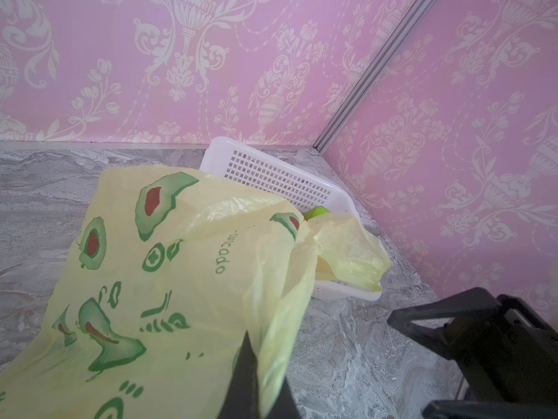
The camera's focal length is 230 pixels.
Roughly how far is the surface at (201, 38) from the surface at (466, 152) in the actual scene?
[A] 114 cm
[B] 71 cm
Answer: B
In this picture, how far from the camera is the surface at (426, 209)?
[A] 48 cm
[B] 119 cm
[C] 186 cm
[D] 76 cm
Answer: D
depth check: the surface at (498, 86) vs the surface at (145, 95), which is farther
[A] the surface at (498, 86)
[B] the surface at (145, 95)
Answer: A
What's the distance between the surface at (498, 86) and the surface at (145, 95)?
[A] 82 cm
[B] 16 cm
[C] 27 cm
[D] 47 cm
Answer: A
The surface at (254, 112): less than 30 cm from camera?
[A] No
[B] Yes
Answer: A
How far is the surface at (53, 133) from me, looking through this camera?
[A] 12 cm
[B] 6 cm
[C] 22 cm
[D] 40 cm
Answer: D
